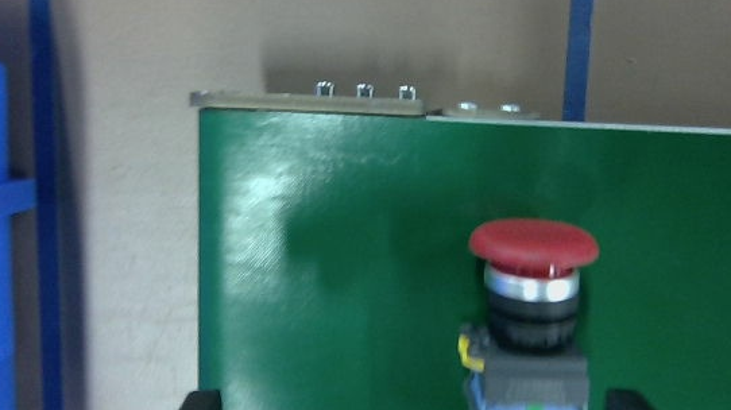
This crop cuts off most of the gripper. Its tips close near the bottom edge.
Aligning with the red button at pixel x=533, y=248. Lateral correction? Vertical correction?
(A) left 4 cm and up 3 cm (B) right 4 cm and down 3 cm (C) left 4 cm and down 3 cm (D) right 4 cm and up 3 cm
D
How far to go forward till I'm level with the red button at pixel x=533, y=248?
(A) 3 cm (B) 8 cm (C) 5 cm (D) 13 cm
C
